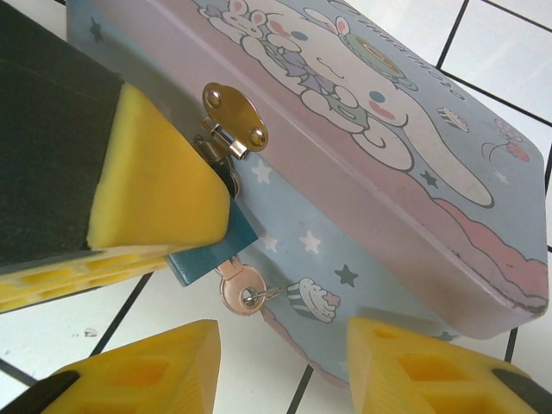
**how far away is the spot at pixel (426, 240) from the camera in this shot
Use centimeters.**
7.6

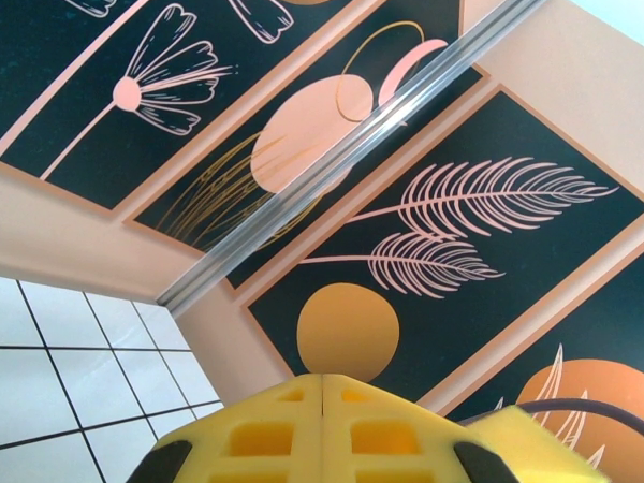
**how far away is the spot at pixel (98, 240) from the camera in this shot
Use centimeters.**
58.7

